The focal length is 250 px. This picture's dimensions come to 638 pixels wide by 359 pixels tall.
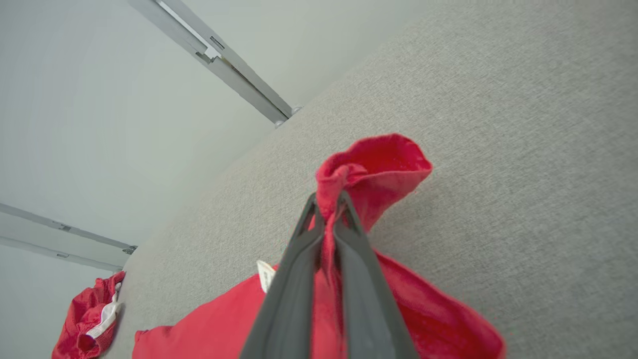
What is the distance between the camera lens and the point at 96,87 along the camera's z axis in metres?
0.611

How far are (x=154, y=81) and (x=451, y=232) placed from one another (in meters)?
0.742

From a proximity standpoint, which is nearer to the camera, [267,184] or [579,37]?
[579,37]

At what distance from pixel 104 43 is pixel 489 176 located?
0.782 meters

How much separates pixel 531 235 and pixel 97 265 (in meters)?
1.440

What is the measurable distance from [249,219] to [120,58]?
574mm

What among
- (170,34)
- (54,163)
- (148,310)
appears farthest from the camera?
(54,163)

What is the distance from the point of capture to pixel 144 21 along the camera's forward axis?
0.525 m

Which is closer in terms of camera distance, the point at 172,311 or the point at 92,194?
the point at 172,311

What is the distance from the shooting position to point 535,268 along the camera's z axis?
13.5 cm

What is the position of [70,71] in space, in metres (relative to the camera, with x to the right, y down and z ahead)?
(-0.614, -0.263, 0.573)

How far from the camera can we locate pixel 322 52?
61.9cm

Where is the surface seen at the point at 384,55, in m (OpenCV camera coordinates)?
(0.091, -0.169, 0.337)

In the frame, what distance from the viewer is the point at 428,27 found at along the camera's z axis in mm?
304

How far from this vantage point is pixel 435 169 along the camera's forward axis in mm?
197

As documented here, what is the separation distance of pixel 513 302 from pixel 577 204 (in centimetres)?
6.8

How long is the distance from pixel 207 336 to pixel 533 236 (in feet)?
0.978

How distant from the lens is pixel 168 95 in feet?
2.141

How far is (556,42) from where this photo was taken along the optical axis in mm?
189

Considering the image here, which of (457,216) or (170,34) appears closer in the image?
(457,216)

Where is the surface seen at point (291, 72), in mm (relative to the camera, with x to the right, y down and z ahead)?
(-73, -279, 650)

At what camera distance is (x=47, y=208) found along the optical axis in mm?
895

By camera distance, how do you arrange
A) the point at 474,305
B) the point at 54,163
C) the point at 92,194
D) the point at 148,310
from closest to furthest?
the point at 474,305 → the point at 148,310 → the point at 54,163 → the point at 92,194
